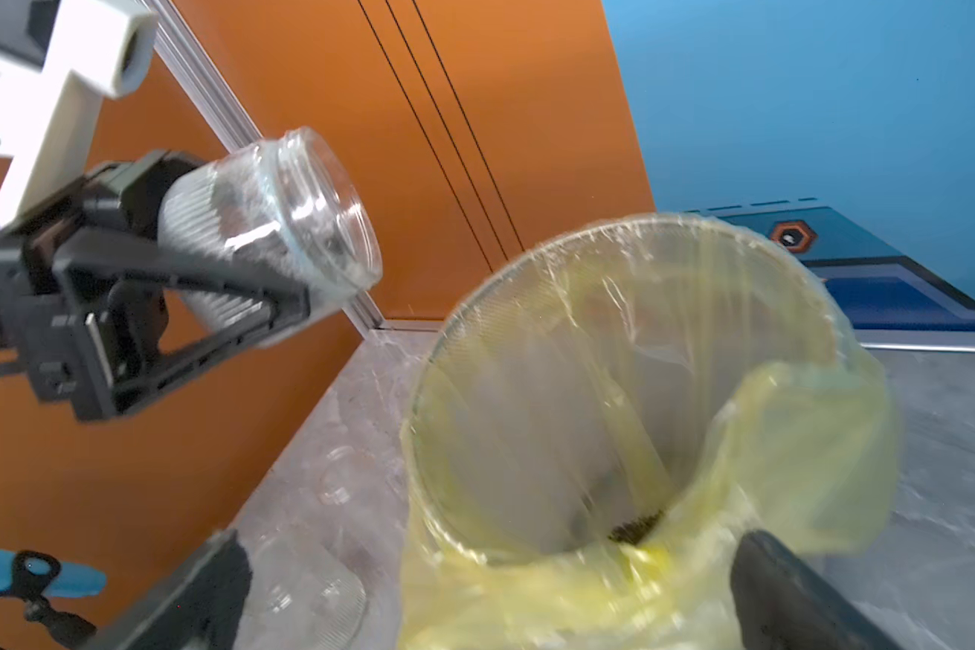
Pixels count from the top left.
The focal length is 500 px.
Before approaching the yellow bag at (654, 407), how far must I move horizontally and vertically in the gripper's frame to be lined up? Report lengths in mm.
right: 140 / down: 200

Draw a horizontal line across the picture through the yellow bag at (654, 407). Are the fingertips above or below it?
below

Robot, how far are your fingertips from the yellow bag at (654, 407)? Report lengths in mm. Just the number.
369

